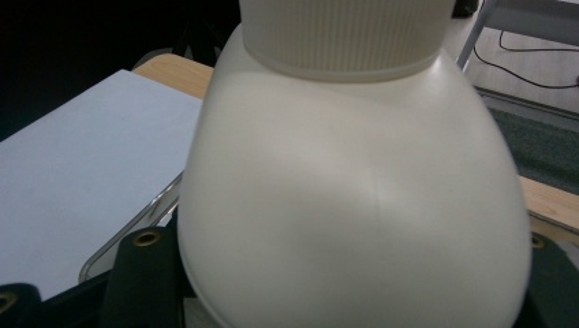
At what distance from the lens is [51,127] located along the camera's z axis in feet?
1.063

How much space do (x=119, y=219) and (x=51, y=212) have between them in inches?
2.47

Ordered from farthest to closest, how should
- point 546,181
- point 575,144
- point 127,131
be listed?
point 575,144 → point 546,181 → point 127,131

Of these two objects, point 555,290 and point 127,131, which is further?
point 127,131

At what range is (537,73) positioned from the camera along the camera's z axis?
1485 mm

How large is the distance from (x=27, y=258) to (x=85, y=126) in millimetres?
152

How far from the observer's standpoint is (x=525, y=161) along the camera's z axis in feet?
3.706

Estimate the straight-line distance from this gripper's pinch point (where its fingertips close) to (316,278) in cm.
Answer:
5.7

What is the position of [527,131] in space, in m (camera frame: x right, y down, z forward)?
(0.993, -0.132, 1.224)

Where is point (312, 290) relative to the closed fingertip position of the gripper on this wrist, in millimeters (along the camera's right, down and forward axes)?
(-4, 18, -55)

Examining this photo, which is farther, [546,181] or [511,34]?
[511,34]

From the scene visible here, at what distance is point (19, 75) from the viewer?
1048 millimetres

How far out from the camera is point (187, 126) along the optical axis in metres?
0.324

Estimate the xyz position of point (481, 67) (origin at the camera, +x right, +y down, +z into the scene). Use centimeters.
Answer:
(99.5, -49.6, 152.4)

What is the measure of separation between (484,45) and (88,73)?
1.998m

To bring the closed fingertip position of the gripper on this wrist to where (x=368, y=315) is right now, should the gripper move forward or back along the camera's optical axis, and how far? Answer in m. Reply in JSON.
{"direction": "back", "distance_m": 0.055}

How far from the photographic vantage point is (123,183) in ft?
0.901

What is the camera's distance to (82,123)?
32.8 cm

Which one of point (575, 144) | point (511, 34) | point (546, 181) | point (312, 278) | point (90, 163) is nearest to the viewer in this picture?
point (312, 278)

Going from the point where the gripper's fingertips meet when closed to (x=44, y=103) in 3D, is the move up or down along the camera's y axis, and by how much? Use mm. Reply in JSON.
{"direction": "up", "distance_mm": 239}

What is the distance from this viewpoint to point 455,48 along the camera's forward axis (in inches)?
64.42

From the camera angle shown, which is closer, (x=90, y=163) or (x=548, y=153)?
(x=90, y=163)

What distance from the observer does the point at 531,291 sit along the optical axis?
0.062 meters

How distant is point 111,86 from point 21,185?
15.3 centimetres

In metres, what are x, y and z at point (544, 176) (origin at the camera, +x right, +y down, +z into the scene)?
(0.943, 0.050, 1.088)

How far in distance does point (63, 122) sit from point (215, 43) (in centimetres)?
127.2

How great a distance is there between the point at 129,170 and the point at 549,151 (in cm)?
147.4
